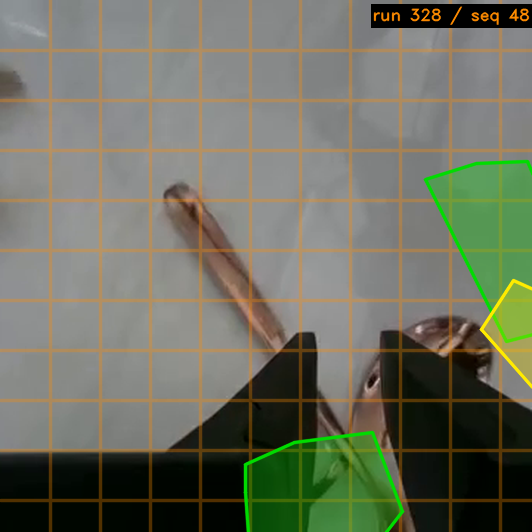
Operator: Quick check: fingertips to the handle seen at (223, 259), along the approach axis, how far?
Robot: ~7.3 centimetres
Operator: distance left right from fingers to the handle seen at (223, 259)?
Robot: Left 3.9 centimetres
